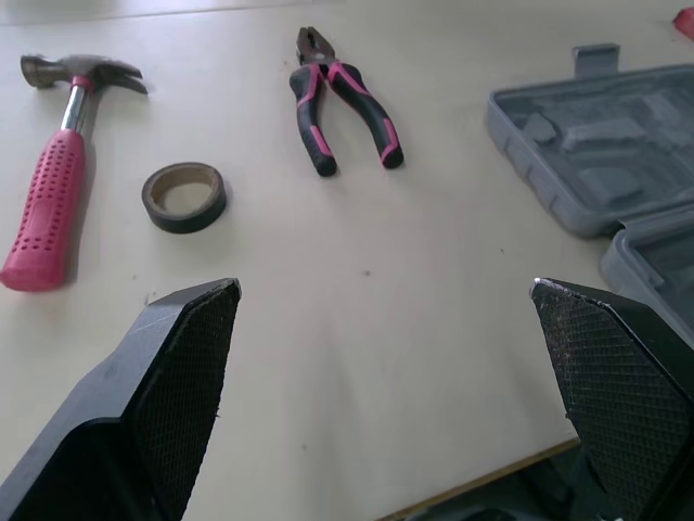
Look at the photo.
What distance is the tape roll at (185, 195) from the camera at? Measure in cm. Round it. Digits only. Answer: 23
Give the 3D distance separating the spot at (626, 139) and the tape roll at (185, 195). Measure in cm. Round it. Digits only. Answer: 28
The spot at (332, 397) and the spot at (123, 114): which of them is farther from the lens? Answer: spot at (123, 114)
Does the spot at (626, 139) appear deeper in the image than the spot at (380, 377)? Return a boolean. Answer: true
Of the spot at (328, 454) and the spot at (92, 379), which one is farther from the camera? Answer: spot at (328, 454)
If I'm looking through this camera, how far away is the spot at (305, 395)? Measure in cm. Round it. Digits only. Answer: 18
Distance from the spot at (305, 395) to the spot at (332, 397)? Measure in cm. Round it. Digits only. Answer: 1
